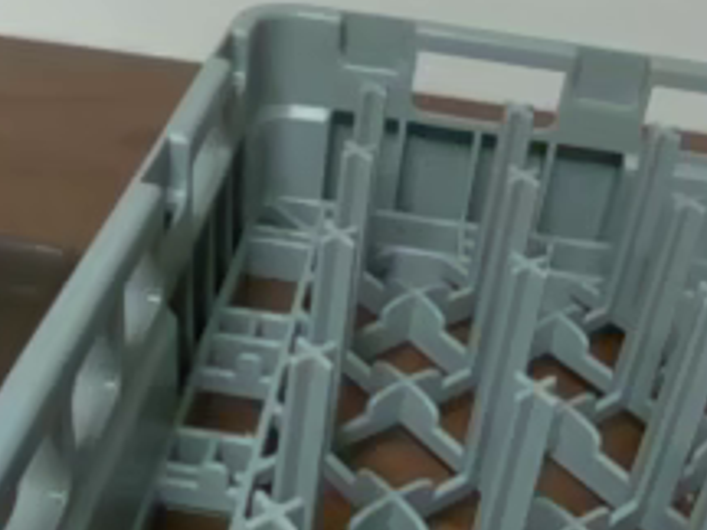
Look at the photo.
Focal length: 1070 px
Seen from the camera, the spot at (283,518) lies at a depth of 8.2in.
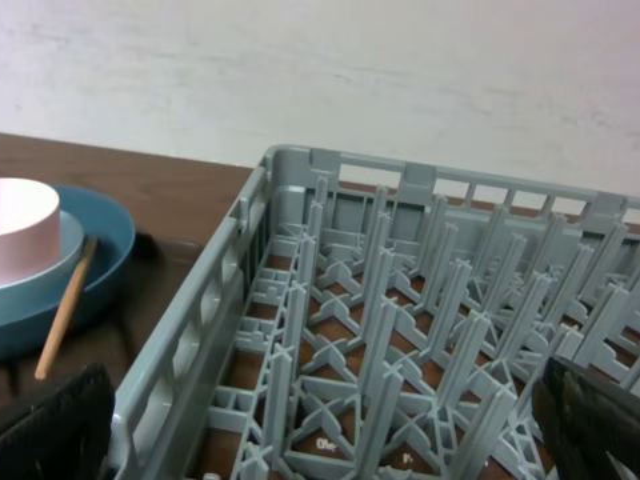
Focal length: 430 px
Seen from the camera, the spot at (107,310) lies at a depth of 13.3in.
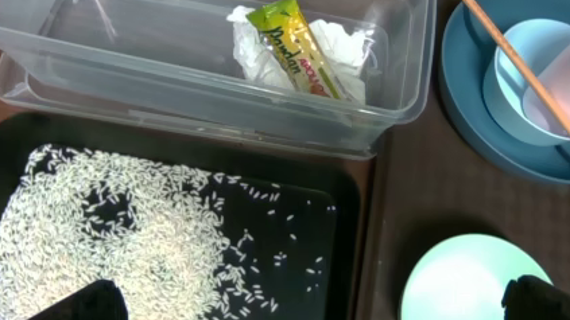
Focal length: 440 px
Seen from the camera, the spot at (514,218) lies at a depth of 14.4in.
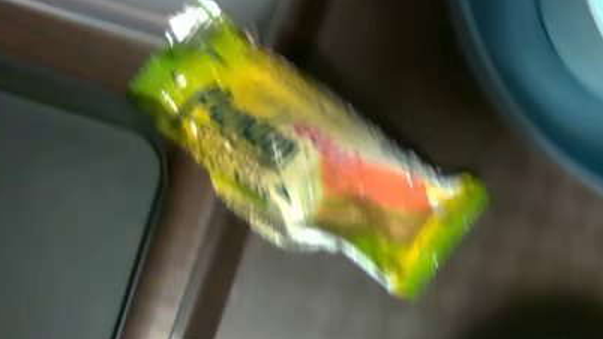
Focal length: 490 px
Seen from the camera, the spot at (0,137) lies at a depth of 7.4in.
